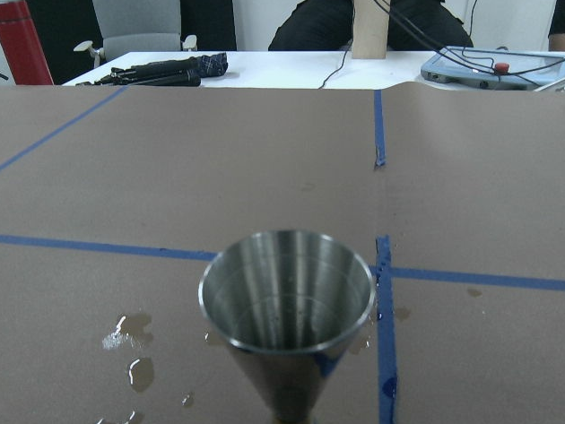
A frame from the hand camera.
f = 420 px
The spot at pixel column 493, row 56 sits 101.4 centimetres from the camera.
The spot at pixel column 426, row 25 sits 131.3 centimetres from the camera.
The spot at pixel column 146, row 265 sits 30.6 centimetres from the camera.
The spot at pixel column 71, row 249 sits 32.8 centimetres from the camera.
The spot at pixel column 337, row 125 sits 51.3 centimetres from the camera.
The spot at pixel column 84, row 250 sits 32.6 centimetres from the camera.
